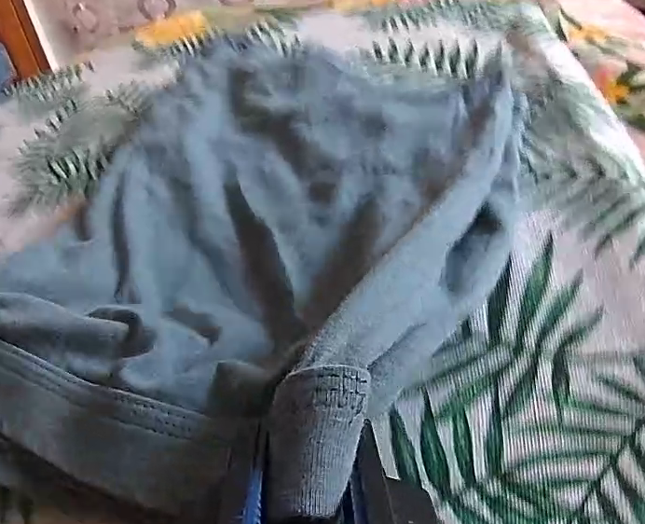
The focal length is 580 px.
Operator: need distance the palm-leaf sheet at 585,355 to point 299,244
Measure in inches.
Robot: 4.1 in
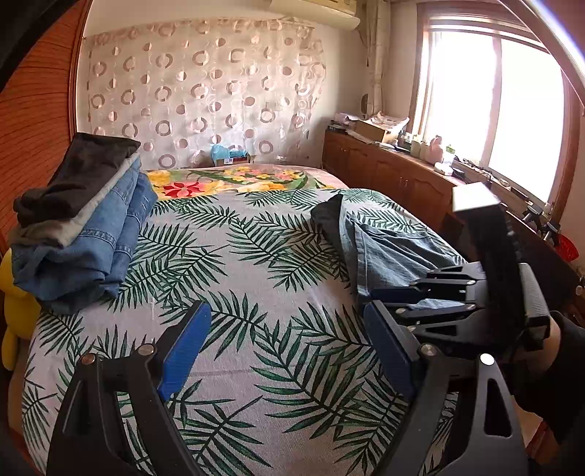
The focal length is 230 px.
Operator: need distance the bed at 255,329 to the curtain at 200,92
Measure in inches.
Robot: 75.3 in
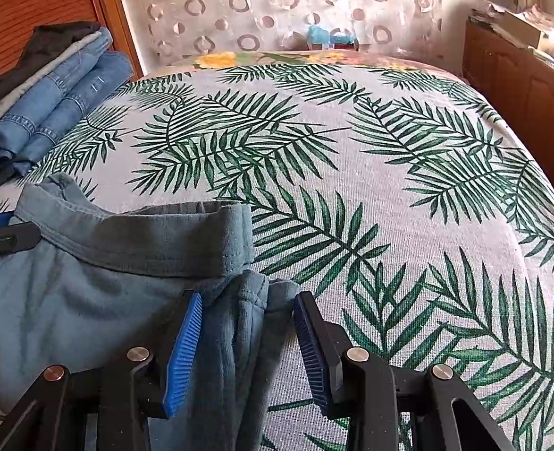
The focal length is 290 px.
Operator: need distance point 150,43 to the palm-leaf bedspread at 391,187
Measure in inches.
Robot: 84.0 in
